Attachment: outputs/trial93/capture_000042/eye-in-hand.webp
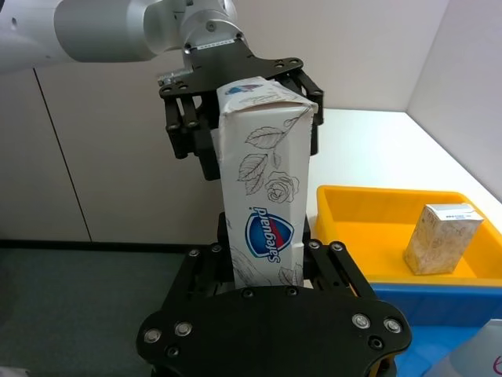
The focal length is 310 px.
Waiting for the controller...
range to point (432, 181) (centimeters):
63.5
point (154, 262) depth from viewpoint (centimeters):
127.9
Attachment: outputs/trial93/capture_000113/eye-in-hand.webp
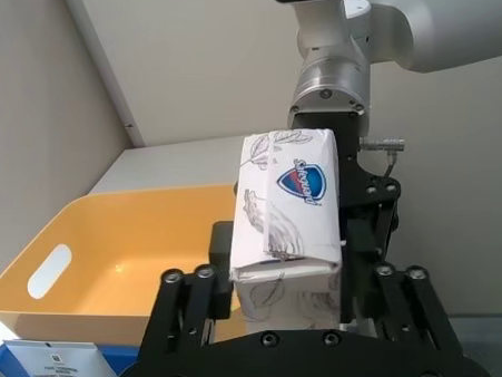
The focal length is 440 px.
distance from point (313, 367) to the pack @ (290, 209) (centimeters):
6.3
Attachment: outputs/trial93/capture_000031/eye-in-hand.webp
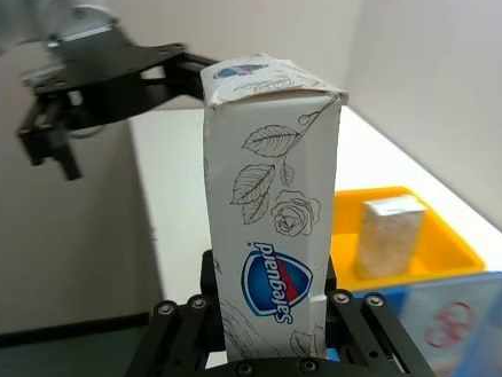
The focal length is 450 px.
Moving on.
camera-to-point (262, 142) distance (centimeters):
11.1
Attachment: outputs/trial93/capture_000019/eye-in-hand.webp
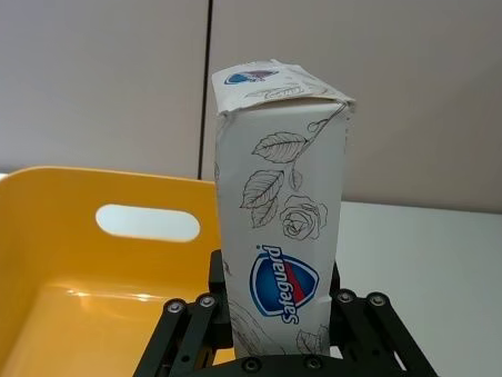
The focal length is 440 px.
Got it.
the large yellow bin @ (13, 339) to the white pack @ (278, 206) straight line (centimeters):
29.0
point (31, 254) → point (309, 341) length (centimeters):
27.6
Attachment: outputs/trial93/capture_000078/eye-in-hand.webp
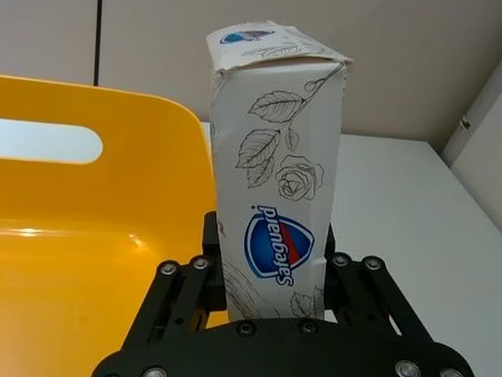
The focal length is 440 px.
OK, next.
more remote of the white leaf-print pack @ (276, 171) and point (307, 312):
point (307, 312)
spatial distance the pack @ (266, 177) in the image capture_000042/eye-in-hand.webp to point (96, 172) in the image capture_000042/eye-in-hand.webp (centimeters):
110.8
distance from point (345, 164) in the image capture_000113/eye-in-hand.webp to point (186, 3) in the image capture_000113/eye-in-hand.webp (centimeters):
60.2
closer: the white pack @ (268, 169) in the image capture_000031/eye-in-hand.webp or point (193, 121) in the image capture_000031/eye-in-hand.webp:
white pack @ (268, 169) in the image capture_000031/eye-in-hand.webp
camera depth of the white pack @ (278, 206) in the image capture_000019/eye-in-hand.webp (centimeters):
11.3
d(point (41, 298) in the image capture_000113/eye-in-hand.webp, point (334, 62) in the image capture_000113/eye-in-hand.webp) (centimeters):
39.5
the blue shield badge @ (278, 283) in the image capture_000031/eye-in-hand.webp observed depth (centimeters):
13.0
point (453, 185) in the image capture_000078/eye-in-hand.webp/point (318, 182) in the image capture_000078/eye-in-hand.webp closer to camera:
point (318, 182) in the image capture_000078/eye-in-hand.webp
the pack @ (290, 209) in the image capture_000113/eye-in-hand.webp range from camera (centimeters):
16.1
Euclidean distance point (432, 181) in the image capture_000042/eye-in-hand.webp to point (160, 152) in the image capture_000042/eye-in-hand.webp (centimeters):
79.0
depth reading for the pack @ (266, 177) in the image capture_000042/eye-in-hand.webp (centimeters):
11.8
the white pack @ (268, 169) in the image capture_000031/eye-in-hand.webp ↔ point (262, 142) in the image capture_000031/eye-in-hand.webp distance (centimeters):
0.8
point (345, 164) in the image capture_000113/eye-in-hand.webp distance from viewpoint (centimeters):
24.1
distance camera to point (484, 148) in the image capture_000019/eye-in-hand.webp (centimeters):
50.1
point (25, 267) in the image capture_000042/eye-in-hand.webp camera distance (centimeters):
125.3
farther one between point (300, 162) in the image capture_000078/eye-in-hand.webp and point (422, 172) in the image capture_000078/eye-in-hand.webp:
point (422, 172) in the image capture_000078/eye-in-hand.webp
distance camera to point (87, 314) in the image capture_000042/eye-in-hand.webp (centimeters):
108.9
